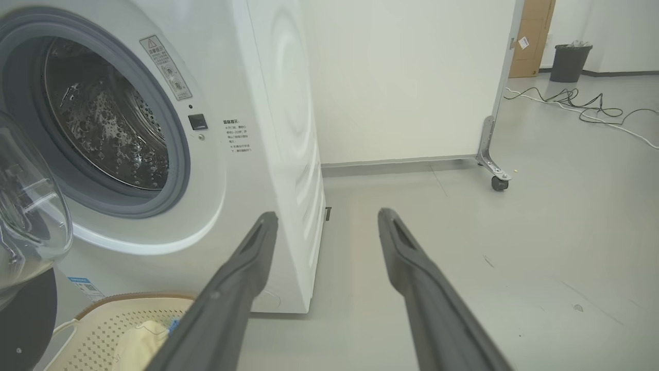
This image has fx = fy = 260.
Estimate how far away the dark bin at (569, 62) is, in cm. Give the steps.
Real size ≈ 22.6 cm
Opposite edges: (554, 60), (583, 65)
Apparent size = sqrt((583 - 554)^2 + (65 - 60)^2) = 29 px
Distance = focal length * real size / apparent size = 260 * 22.6 / 29 = 202.6 cm
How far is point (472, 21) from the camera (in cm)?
78.5
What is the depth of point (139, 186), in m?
0.491
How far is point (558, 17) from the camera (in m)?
2.196
